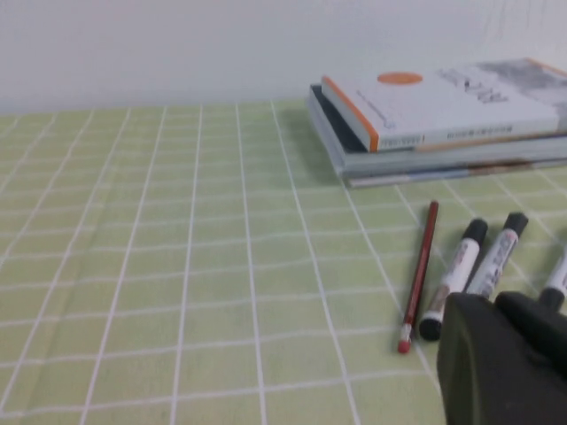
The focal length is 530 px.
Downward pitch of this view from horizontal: 30°
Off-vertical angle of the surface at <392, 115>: 89°
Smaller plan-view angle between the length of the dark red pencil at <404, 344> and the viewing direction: 20°
